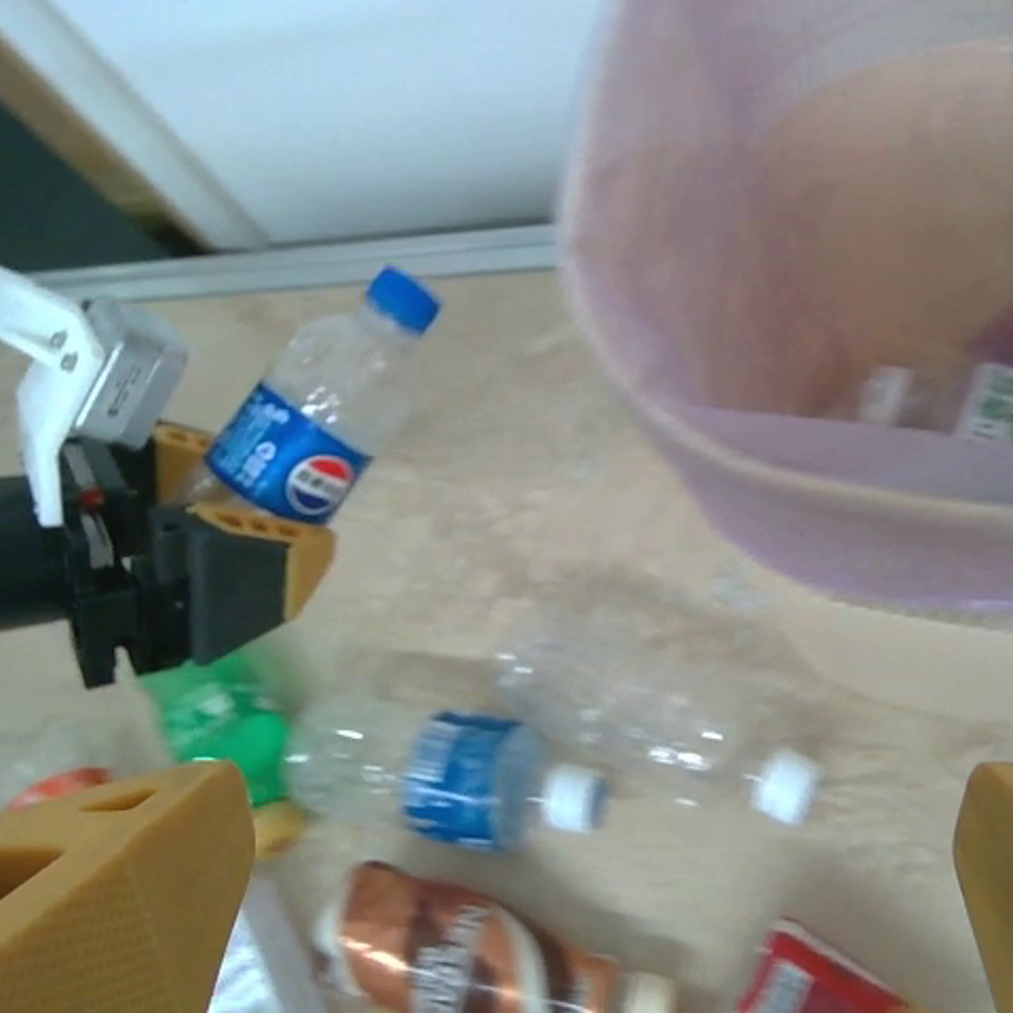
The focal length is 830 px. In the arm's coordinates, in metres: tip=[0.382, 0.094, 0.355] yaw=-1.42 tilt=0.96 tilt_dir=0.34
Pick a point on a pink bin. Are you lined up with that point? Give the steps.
Pink bin: at (874, 497)
Where the gripper would land if lowered straight down: (799, 893)
Offset right in the image ≈ 0.037 m
Offset up in the image ≈ 0.052 m
Image right, in the arm's axes = (cos(yaw), sin(yaw)) = (cos(-1.42), sin(-1.42)) = (0.150, -0.989)
Image up, in the arm's axes = (-sin(yaw), cos(yaw)) = (0.989, 0.150)
Move = offset right × image right + offset up × image up = 0.037 × (0.150, -0.989) + 0.052 × (0.989, 0.150) = (0.057, -0.029) m
Goal = tip + move = (0.382, 0.094) + (0.057, -0.029) = (0.439, 0.065) m
Distance to move = √(0.057² + (-0.029)²) = 0.064 m
Lined up (within 0.02 m)? 0.064 ≥ 0.02, so no
